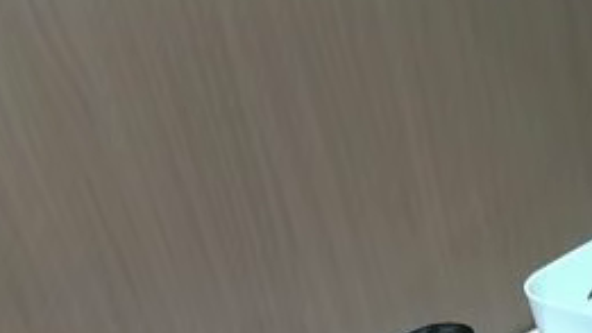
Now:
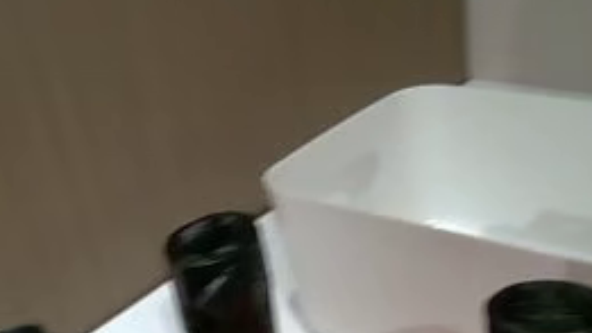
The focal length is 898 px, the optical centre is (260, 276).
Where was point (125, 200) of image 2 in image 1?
[395, 303]
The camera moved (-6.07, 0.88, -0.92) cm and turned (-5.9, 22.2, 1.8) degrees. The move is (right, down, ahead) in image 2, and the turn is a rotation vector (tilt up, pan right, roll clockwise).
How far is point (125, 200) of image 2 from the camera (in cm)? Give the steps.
In image 1: (395, 303)
Lens distortion: small
Without the rotation = (395, 303) rotated by (5.9, -22.2, -1.8) degrees = (41, 210)
Disparity in x = 41 - 125 = -84 px
Pixels from centre = 41 - 260 = -219 px
Depth = (focal length · move right - pixels from centre · move ahead) / disparity = (898 · (-6.07) - (-219) · (-0.92)) / (-84) = (-5450.86 - 201.48) / (-84) = -5652.34 / (-84) = 67.3 cm
